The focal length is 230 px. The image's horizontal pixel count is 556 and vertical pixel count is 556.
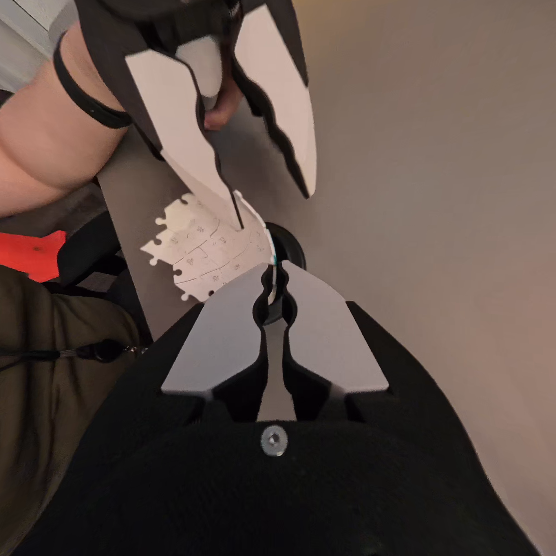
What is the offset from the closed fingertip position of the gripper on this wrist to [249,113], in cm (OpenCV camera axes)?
(-2.7, -15.5, 8.5)

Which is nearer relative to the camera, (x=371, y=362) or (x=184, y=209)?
(x=371, y=362)

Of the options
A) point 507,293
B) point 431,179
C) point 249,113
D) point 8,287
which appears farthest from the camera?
point 8,287

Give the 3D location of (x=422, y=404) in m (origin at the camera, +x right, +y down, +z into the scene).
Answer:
(0.037, 0.033, 0.060)

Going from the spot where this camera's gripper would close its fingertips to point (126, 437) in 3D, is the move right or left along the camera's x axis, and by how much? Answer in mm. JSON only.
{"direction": "left", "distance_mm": 34}

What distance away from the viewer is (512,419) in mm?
135

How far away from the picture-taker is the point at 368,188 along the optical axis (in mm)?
182

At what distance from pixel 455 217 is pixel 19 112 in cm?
41.3

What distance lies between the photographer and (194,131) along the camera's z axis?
11.9cm

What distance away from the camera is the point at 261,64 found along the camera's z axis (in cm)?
12.0

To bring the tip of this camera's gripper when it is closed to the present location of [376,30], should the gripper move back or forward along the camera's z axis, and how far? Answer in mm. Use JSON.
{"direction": "forward", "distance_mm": 52}

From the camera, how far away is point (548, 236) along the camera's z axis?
5.56 inches

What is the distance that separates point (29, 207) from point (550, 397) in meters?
0.536

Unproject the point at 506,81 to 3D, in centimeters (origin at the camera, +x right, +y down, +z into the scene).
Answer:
(15.7, -13.4, 16.0)

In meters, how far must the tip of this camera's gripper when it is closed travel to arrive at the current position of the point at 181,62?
0.112

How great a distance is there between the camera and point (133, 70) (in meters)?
0.109

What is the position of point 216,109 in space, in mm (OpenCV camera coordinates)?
(-46, -126, 174)

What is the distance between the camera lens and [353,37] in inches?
8.01

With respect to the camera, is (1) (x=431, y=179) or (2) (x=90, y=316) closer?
(1) (x=431, y=179)

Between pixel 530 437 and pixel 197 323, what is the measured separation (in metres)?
0.192

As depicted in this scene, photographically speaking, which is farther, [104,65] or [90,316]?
[90,316]

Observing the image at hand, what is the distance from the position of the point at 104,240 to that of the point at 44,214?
1.750 m

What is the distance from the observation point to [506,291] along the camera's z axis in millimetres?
144

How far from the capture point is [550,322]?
135 mm

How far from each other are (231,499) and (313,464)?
0.64 inches

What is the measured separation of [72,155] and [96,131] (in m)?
0.048

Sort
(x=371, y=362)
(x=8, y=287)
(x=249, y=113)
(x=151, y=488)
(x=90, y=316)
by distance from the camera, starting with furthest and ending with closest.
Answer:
1. (x=90, y=316)
2. (x=8, y=287)
3. (x=249, y=113)
4. (x=371, y=362)
5. (x=151, y=488)
